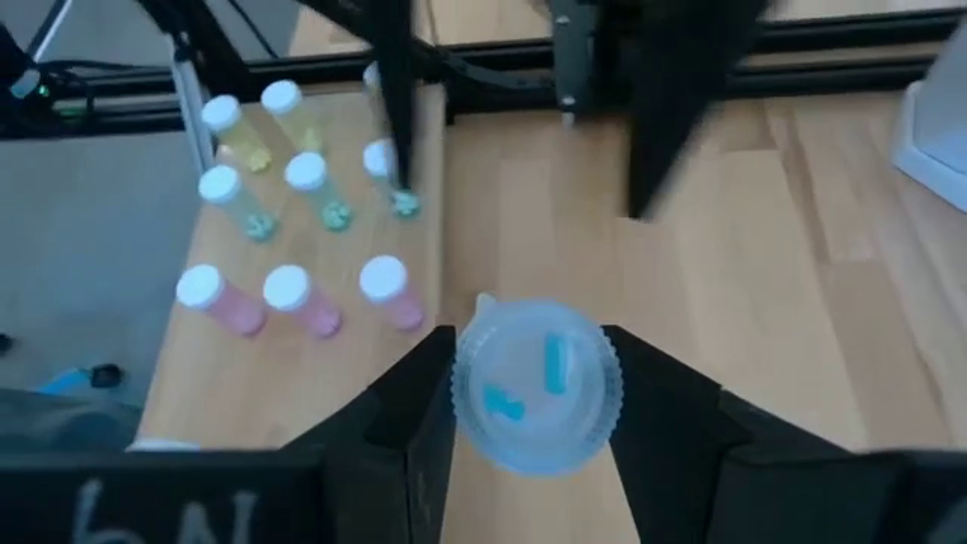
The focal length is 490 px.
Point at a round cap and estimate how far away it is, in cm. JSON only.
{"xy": [200, 287], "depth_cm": 28.4}
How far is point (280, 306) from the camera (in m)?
0.274
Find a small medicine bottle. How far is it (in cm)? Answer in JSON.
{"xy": [307, 173], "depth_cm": 32.3}
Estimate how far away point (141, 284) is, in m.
1.447
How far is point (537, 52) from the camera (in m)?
0.474
